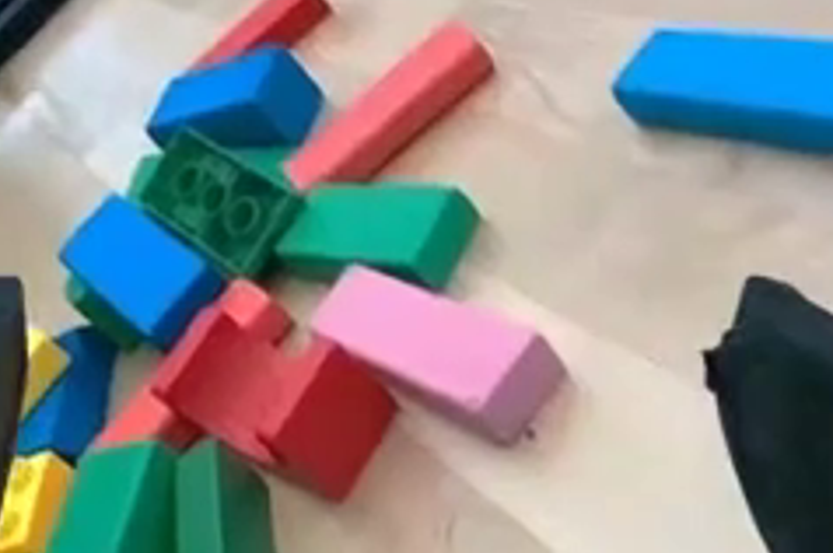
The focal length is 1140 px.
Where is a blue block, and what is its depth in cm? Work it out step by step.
Position in the image: (778, 89)
Endpoints: (770, 141), (783, 36)
Size in the image = sqrt((783 - 770)^2 + (141 - 36)^2) = 106 px
Actual size: about 2.7 cm
Depth = focal length * actual size / size in the image = 1140 * 2.7 / 106 = 29.0 cm
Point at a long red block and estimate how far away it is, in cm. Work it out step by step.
Position in the image: (446, 68)
Endpoints: (304, 187), (478, 40)
Size in the image = sqrt((478 - 304)^2 + (187 - 40)^2) = 228 px
Actual size: about 7.4 cm
Depth = focal length * actual size / size in the image = 1140 * 7.4 / 228 = 37.0 cm
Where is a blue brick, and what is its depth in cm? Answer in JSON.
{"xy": [250, 99], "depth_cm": 40.4}
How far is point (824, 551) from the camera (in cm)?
8.9
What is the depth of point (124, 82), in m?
0.574
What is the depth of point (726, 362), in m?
0.106
